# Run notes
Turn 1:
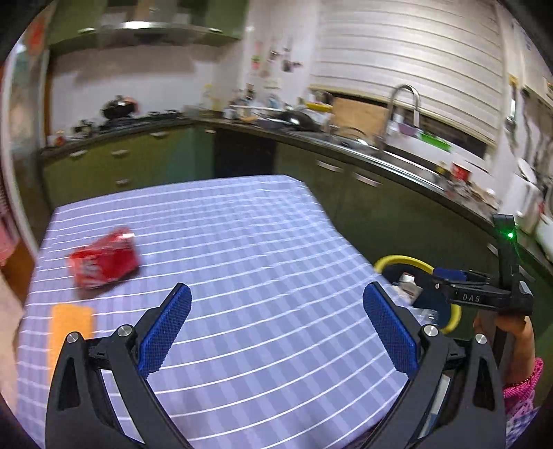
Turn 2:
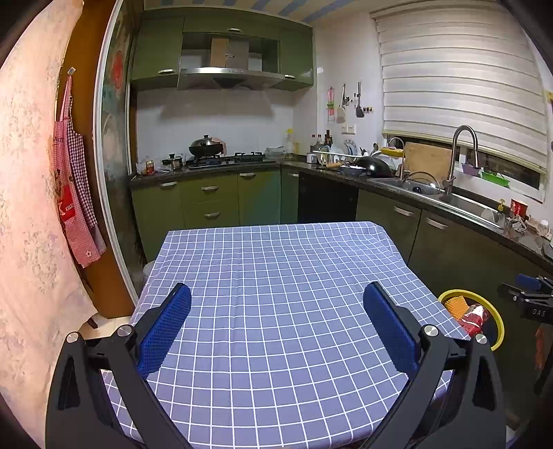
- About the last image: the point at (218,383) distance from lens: 8 inches.
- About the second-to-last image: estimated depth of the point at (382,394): 6 inches.
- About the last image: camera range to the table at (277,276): 17 inches.
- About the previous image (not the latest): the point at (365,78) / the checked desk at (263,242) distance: 55 inches.
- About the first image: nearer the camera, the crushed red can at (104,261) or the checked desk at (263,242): The crushed red can.
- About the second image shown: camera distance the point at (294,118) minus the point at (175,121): 20 inches.
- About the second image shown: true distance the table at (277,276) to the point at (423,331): 15 inches.
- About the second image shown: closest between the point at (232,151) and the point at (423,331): The point at (423,331).
